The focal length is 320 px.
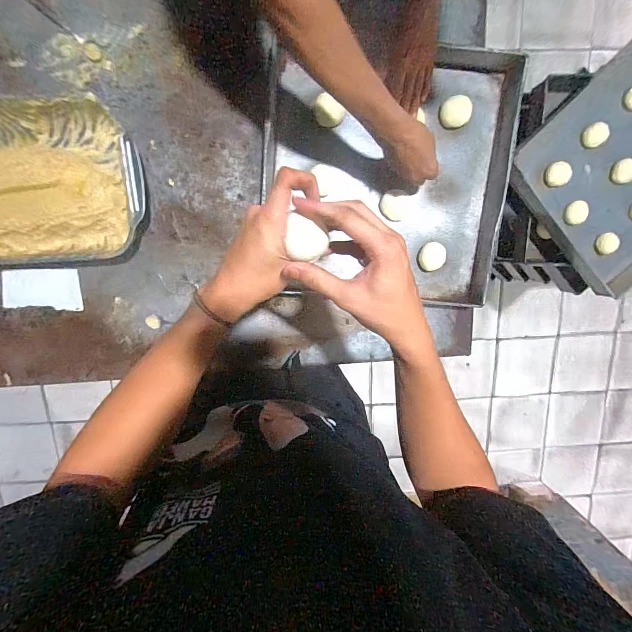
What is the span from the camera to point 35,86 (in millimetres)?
591

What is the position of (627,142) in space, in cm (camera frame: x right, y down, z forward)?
(78.1, -43.6, 80.3)

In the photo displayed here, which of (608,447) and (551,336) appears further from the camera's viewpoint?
(608,447)

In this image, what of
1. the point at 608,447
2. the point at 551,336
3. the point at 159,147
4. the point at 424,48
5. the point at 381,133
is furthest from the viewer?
the point at 608,447

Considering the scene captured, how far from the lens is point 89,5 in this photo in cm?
58.2

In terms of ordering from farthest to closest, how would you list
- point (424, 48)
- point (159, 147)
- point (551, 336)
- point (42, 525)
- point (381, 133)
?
1. point (551, 336)
2. point (159, 147)
3. point (424, 48)
4. point (381, 133)
5. point (42, 525)

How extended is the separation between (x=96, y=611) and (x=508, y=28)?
1971 millimetres

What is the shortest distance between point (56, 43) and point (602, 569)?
2.132m

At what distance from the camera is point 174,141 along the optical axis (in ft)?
2.032

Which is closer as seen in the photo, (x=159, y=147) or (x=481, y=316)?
(x=159, y=147)

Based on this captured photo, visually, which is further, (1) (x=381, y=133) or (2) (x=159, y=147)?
(2) (x=159, y=147)

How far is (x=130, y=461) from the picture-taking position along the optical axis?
324mm

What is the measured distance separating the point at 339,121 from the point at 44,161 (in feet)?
1.786

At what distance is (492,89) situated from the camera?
632mm

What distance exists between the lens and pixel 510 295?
4.608ft

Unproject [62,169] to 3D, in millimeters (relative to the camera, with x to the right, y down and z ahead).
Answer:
(-463, -267, 585)

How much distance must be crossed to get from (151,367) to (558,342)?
1702 millimetres

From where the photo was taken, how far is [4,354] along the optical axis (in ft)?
2.246

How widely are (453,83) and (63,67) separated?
0.733 metres

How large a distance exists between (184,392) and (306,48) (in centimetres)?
46.3

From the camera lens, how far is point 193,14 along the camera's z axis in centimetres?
58.1

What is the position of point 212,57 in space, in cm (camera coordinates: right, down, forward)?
(-19.3, -48.0, 59.6)

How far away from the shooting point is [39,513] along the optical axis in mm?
272
